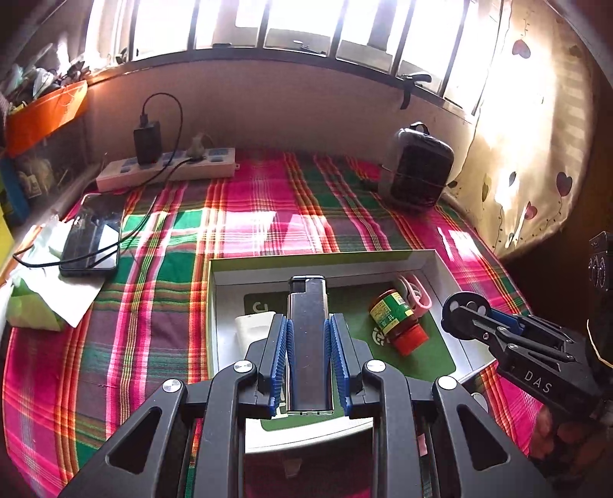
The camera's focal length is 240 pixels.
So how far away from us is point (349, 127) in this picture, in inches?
17.4 in or so.
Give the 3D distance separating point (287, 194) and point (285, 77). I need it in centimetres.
Straight line: 25.1 cm.
